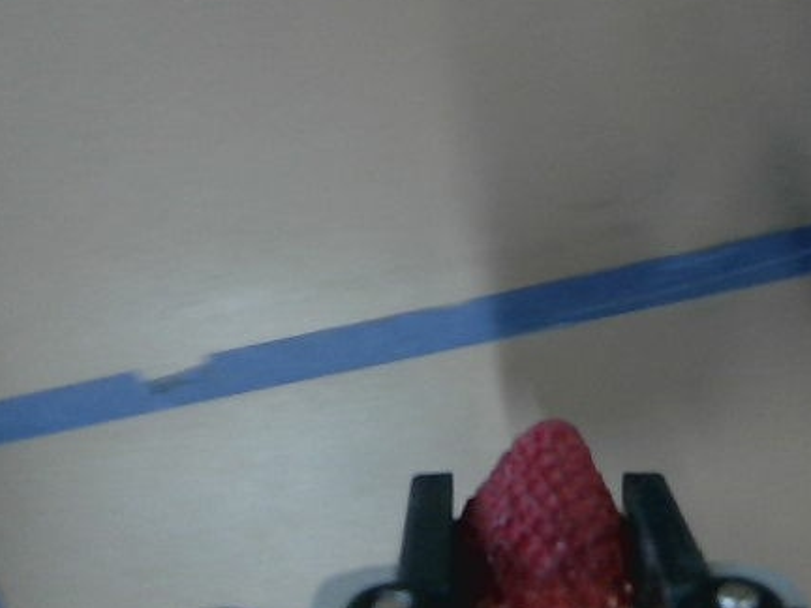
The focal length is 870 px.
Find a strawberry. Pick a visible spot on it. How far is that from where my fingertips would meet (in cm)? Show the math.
Where the fingertips would meet: at (538, 529), depth ~ 16.0 cm
Strawberry: at (541, 526), depth ~ 13.4 cm
Ahead = object depth - fingertip depth = 13.4 - 16.0 = -2.6 cm
Right of the fingertips ~ -0.2 cm
Down from the fingertips ~ -1.0 cm
Total distance = sqrt(ahead**2 + right**2 + down**2) = sqrt((-2.6)**2 + (-0.2)**2 + (-1.0)**2) = 2.8 cm
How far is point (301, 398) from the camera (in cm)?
18.7
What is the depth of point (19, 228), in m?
0.186
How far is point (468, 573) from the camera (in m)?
0.135
